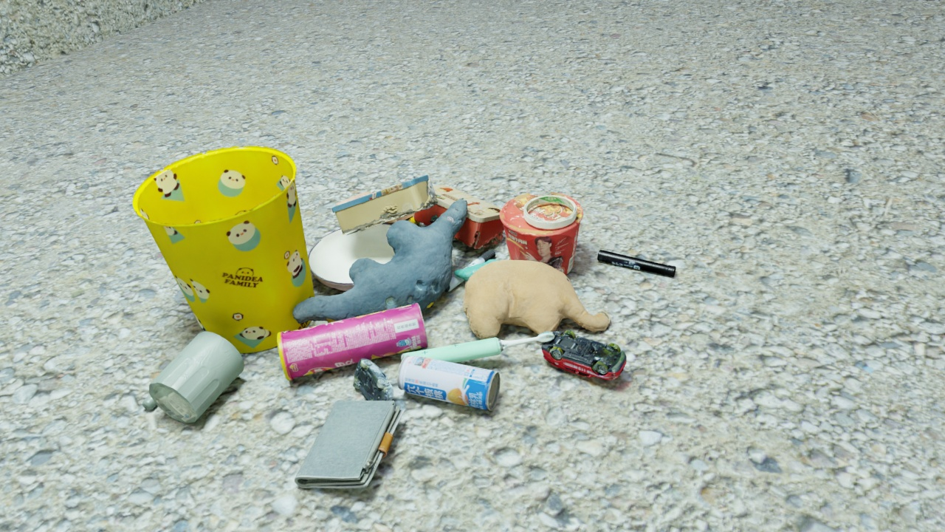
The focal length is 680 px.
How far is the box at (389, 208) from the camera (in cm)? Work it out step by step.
Edges: (337, 221), (433, 191)
Actual span across the line of sight ≈ 17.4 cm
Span in pixels = √((433 - 337)² + (221 - 191)²) = 101 px
Depth = focal length × actual span / span in pixels = 680 × 17.4 / 101 = 117.1 cm
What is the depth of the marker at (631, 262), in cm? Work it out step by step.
Edges: (597, 255), (675, 272)
Actual span across the line of sight ≈ 13.5 cm
Span in pixels = √((675 - 597)² + (272 - 255)²) = 80 px
Depth = focal length × actual span / span in pixels = 680 × 13.5 / 80 = 114.8 cm
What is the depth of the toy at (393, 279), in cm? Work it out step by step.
Edges: (322, 320), (464, 200)
Actual span across the line of sight ≈ 29.9 cm
Span in pixels = √((464 - 322)² + (320 - 200)²) = 186 px
Depth = focal length × actual span / span in pixels = 680 × 29.9 / 186 = 109.3 cm
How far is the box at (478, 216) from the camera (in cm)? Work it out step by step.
Edges: (430, 206), (502, 238)
Actual span across the line of sight ≈ 14.5 cm
Span in pixels = √((502 - 430)² + (238 - 206)²) = 79 px
Depth = focal length × actual span / span in pixels = 680 × 14.5 / 79 = 124.8 cm
